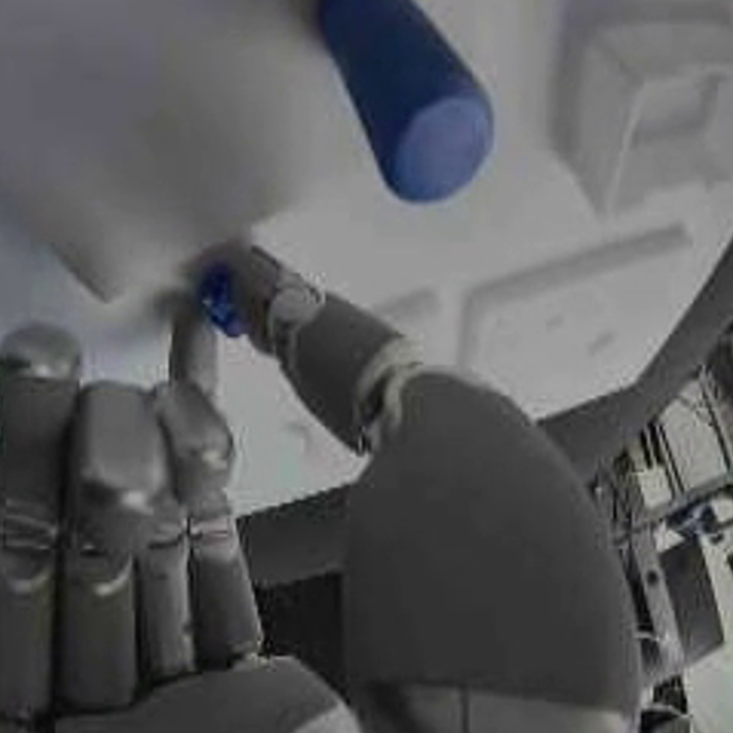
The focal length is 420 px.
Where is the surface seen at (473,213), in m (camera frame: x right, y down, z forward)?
(0.037, -0.041, 0.136)

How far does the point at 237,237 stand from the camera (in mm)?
116

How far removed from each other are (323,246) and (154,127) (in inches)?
2.52

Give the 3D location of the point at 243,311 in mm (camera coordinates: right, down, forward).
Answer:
(-33, -12, 108)

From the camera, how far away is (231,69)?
71 mm

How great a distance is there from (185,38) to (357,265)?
85mm

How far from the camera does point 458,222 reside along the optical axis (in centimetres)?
13.7

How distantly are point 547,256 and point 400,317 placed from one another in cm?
6.4

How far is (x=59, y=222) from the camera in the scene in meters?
0.077

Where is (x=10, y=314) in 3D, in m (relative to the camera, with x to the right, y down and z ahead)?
(-0.115, -0.018, 0.102)

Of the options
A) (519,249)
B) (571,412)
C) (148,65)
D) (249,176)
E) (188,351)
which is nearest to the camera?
(148,65)

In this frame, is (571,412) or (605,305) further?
(571,412)

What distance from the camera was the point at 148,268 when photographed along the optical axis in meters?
0.096

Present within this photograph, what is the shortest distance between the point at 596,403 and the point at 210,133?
35.1 centimetres

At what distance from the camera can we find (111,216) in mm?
83

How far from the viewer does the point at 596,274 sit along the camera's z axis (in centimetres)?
16.6

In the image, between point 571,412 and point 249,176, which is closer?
point 249,176

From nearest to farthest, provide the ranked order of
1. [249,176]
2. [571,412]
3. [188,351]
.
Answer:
1. [249,176]
2. [188,351]
3. [571,412]

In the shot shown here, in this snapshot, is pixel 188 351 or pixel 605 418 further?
pixel 605 418

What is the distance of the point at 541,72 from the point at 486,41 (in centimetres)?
2.0

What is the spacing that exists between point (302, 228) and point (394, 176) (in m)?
0.073

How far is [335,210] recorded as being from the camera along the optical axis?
12.0 cm

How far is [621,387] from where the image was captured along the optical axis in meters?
0.309
